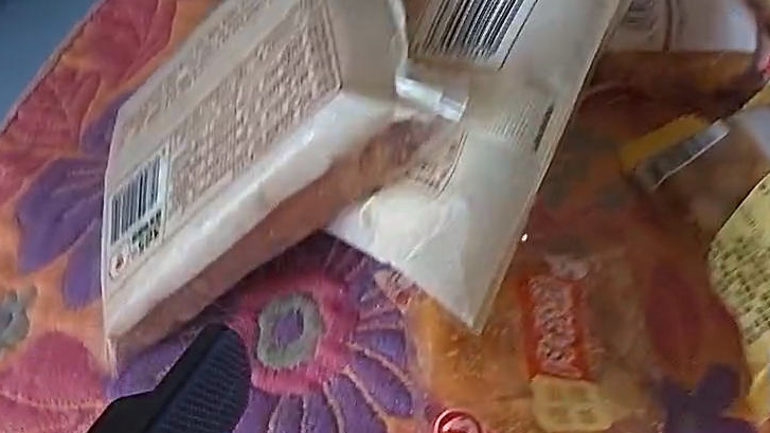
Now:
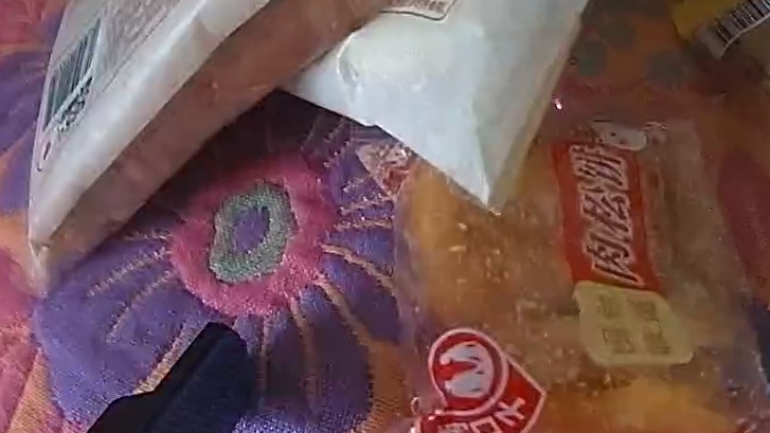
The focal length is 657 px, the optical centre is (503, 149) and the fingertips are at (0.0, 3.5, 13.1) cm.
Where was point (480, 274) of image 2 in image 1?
[467, 371]
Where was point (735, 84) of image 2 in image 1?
[665, 213]
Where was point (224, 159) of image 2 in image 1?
[261, 269]
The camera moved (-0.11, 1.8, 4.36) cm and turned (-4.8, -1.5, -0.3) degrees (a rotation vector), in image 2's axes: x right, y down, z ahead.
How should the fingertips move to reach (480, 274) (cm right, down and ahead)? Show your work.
Same point in image 1: (467, 371)
Lens distortion: too large to triangulate
Estimated depth ≈ 9.8 cm
Right of the camera = (x - centre x) · depth / focal length = (480 - 503) · 9.8 / 657 = -0.3 cm
Down from the camera = (y - centre y) · depth / focal length = (274 - 149) · 9.8 / 657 = 1.9 cm
From the fingertips = (right, down, depth) - fingertips = (-0.3, 1.9, 9.8) - (0.0, 3.5, 13.1) = (-0.3, -1.6, -3.3) cm
Between the fingers? no
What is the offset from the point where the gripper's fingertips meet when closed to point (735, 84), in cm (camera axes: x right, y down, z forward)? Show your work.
Same point in image 1: (665, 213)
Lens distortion: small
Without the rotation = (665, 213) rotated by (4.8, 1.5, 0.3) degrees = (682, 159)
Shift in y = 159 - 84 = 75 px
Pixels from centre = 159 - 149 = 10 px
Depth = (focal length · move down - pixels from centre · move ahead) / shift = (657 · 1.8 - 10 · 4.36) / 75 = (1182.6 - 43.6) / 75 = 1139 / 75 = 15.2 cm
Right of the camera ≈ 5.6 cm
Down from the camera ≈ -1.6 cm
From the fingertips = (right, down, depth) - fingertips = (5.6, -1.6, 15.2) - (0.0, 3.5, 13.1) = (5.6, -5.1, 2.1) cm
Between the fingers? no
